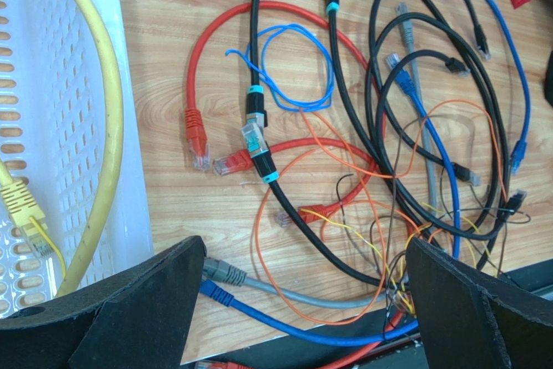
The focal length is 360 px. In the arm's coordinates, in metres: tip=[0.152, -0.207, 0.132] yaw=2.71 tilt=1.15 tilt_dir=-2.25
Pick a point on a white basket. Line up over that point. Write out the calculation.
White basket: pixel (24, 81)
Where the gripper would land: (224, 260)
Gap right in the image: about -0.126 m
Gap up in the image: about 0.098 m
Image right, in the arm's axes = (cos(yaw), sin(yaw)) = (cos(2.71), sin(2.71)) = (-0.908, 0.418)
Image up, in the arm's axes = (-sin(yaw), cos(yaw)) = (-0.418, -0.908)
Move = gap right * image right + gap up * image up = -0.126 * (-0.908, 0.418) + 0.098 * (-0.418, -0.908) = (0.073, -0.142) m
Target = tip + move = (0.152, -0.207) + (0.073, -0.142) = (0.225, -0.349) m
Distance to move = sqrt(0.073^2 + (-0.142)^2) = 0.160 m
Lined up already (within 0.02 m)? 0.160 >= 0.02, so no
